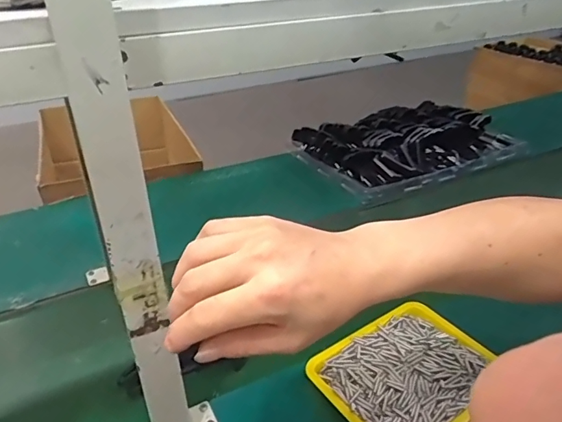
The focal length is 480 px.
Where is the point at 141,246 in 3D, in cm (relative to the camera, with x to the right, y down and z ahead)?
(-12.0, 3.0, 41.0)

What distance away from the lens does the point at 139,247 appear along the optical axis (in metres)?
0.410

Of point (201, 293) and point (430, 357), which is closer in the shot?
point (201, 293)

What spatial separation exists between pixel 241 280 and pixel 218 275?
0.050 feet

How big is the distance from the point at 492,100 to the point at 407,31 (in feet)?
6.380

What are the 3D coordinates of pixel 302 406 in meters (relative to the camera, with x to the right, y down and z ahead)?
(0.026, 0.235, 0.576)

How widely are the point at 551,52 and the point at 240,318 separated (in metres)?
2.248

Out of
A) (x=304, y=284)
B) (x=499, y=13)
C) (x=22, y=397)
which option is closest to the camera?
(x=304, y=284)

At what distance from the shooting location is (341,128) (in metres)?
1.245

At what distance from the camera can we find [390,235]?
0.341m

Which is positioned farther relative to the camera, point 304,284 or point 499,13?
point 499,13

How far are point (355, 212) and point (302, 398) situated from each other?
20.06 inches

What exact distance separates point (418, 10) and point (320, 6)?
4.19 inches

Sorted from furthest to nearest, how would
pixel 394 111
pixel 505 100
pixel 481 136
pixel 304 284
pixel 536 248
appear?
pixel 505 100 → pixel 394 111 → pixel 481 136 → pixel 536 248 → pixel 304 284

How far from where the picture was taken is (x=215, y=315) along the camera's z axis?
28.0cm

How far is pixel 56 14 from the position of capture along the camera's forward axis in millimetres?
310

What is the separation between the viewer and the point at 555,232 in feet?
1.153

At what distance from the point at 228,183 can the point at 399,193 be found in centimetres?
39.9

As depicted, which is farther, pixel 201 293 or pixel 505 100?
pixel 505 100

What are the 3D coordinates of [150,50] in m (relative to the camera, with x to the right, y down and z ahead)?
(-0.104, -0.127, 0.381)

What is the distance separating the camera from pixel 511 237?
0.348m

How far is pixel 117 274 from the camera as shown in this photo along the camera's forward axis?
0.415m

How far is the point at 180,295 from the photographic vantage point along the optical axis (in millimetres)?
299
